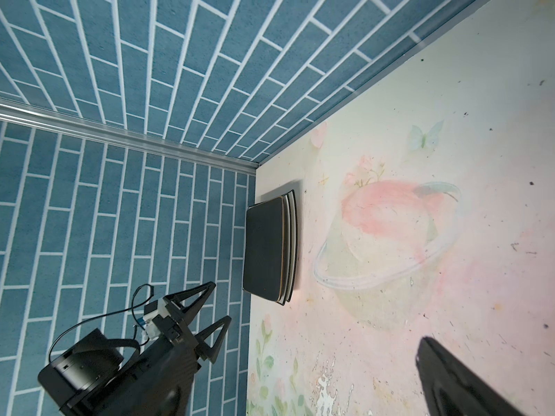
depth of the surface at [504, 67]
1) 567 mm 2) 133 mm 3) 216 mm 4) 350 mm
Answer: 3
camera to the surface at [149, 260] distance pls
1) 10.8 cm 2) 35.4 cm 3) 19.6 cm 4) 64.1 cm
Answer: 4
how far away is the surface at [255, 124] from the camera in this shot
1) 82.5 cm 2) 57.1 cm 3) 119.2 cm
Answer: 2
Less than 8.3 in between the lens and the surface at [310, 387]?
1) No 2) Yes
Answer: 1
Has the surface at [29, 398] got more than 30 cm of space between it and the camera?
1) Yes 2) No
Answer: 1
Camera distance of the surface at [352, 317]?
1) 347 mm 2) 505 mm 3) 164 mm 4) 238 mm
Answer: 1
